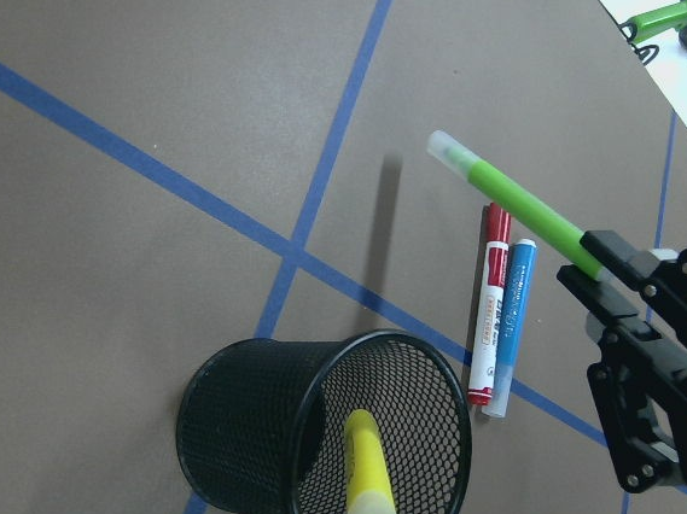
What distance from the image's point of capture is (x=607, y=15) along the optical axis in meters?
0.568

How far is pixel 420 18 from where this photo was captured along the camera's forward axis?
0.387m

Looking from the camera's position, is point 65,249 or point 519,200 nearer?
point 65,249

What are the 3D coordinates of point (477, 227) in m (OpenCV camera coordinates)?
(0.096, -0.021, 0.402)

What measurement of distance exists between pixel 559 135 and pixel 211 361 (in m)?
0.367

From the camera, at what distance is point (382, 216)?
344 mm

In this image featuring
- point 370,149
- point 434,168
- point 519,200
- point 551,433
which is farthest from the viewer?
point 551,433

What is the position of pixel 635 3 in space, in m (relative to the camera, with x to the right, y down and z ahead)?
(0.450, -0.392, 0.869)

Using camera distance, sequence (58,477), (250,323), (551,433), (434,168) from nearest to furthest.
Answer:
(58,477) < (250,323) < (434,168) < (551,433)

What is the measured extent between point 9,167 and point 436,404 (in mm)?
201

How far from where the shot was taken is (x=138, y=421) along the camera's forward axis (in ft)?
0.789

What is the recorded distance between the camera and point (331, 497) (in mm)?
272

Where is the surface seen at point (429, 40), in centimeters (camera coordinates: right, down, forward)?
(5.9, -15.0, 39.0)

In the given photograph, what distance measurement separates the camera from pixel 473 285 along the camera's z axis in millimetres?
393

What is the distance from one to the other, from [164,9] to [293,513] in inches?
9.11

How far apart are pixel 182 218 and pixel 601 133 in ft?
1.412

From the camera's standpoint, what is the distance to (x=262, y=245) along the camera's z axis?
0.289m

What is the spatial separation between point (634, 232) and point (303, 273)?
39.9 cm

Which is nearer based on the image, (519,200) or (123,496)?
(123,496)

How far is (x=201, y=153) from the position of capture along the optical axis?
0.894 feet

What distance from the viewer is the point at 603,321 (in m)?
0.266

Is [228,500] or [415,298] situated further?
[415,298]

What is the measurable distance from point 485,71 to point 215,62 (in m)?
0.229
